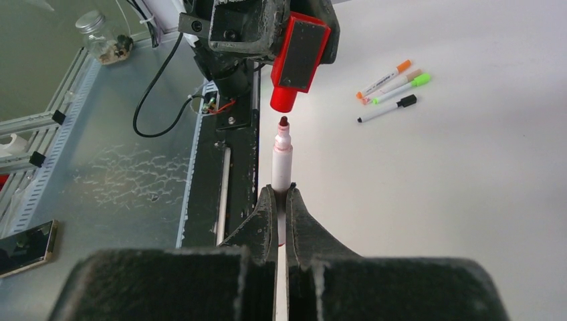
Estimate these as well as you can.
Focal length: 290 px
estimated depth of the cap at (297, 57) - 3.7in
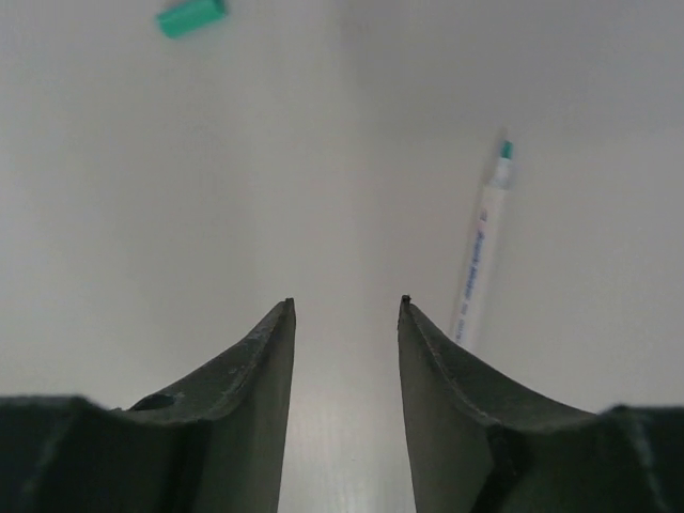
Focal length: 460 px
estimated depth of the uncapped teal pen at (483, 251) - 8.6in
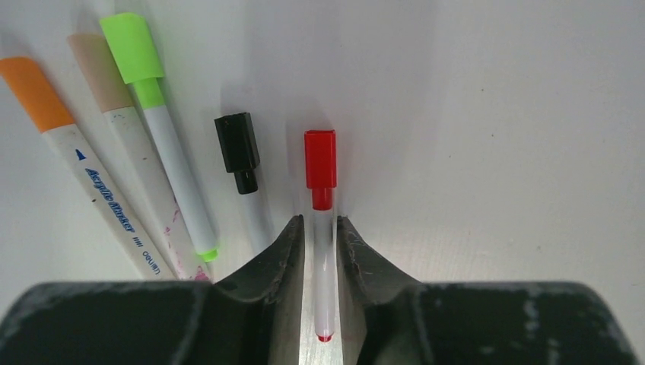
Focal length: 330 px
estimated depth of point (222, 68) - 5.3in
